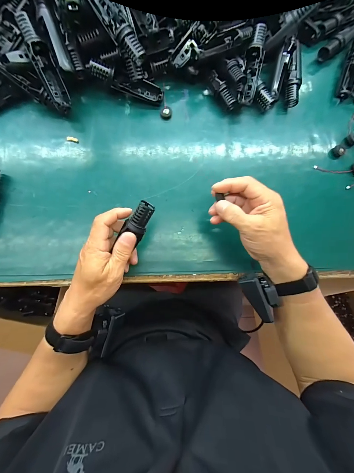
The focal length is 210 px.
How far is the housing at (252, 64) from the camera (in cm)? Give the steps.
Edges: (260, 23), (246, 105)
Physical size ≈ 14.4 cm
Size in the image = √((260 - 246)² + (105 - 23)²) = 83 px
Depth = focal length × physical size / size in the image = 210 × 14.4 / 83 = 36.4 cm
